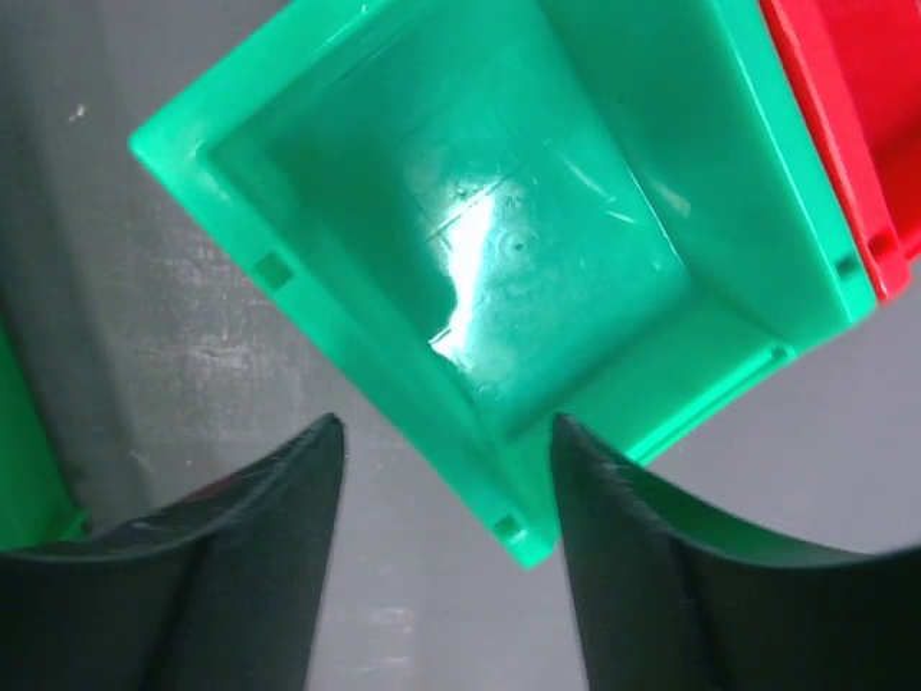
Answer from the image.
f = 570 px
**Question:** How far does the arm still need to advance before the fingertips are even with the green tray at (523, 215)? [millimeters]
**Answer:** Roughly 86 millimeters.

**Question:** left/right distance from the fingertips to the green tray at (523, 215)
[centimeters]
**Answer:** 2.6 centimeters right, roughly.

